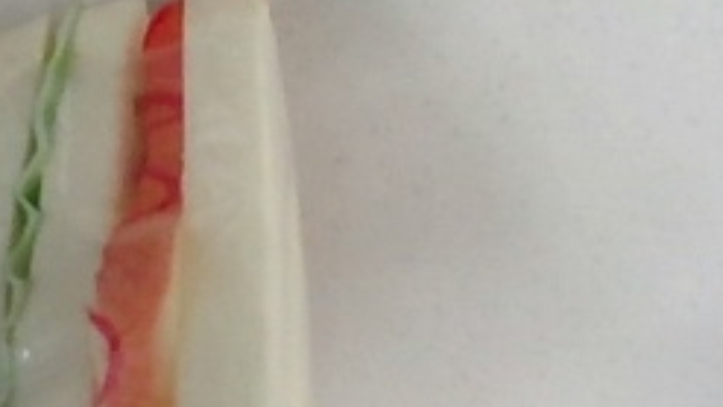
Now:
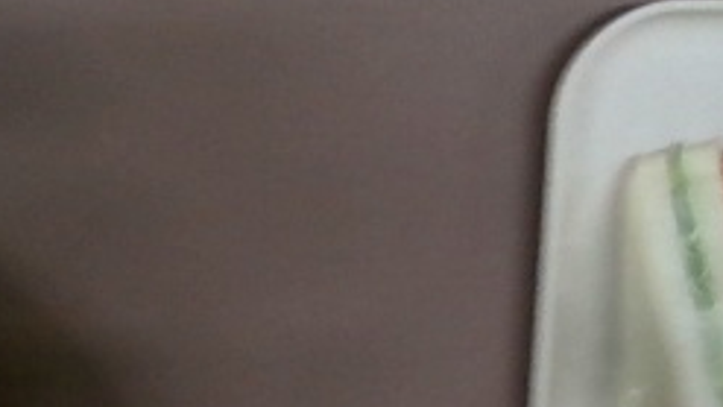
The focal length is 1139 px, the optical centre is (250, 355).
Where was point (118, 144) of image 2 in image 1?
out of view
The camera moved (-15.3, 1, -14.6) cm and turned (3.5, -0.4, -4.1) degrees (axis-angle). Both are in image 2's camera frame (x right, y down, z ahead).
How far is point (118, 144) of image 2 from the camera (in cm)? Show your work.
Match in image 1: out of view, so can't triangulate
Estimated depth ≈ 35.8 cm
